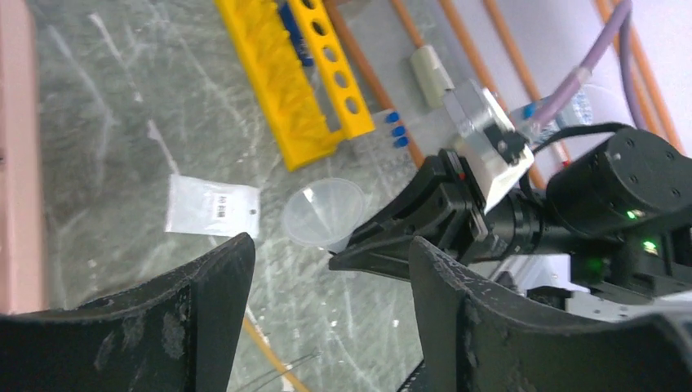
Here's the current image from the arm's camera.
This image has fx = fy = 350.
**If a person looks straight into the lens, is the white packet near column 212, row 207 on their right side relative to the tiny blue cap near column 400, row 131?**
yes

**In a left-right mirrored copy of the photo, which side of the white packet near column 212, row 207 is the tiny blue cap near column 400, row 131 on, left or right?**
left

